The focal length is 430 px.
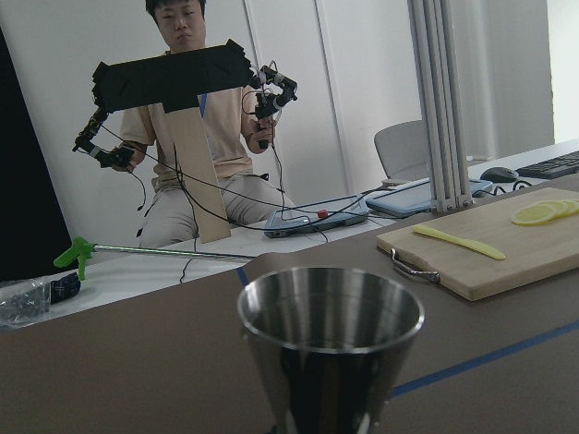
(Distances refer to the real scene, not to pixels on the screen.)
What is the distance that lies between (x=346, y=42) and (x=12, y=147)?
194.9cm

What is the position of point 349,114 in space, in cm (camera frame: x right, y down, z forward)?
(38.1, -64.8, 273.4)

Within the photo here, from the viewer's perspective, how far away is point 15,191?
85.87 inches

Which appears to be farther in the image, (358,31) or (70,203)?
(358,31)

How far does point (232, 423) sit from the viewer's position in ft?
1.15

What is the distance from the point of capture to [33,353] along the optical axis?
55.2cm

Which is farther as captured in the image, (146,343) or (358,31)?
(358,31)

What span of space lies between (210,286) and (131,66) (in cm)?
78.5

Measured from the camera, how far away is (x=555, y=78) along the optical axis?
227.0 cm

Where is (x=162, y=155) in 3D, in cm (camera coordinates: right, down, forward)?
(-50.1, -24.3, 170.1)

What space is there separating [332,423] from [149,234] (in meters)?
1.35

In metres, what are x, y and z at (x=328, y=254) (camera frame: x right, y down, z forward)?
(0.062, 0.060, 0.684)

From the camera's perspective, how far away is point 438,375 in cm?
35.6

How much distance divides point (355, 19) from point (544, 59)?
108.2 centimetres

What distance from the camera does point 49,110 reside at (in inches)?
88.88

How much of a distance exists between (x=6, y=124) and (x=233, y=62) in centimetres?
153.6

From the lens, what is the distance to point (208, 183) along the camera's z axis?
1.27m

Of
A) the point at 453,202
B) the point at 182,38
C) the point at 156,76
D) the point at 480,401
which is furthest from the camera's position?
the point at 182,38

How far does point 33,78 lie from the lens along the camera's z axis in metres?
2.21

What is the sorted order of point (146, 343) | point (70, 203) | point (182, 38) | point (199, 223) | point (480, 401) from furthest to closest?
point (70, 203), point (182, 38), point (199, 223), point (146, 343), point (480, 401)

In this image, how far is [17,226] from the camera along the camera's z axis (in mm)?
2209

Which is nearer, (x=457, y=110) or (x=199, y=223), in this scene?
(x=457, y=110)

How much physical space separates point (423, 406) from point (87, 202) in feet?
7.90
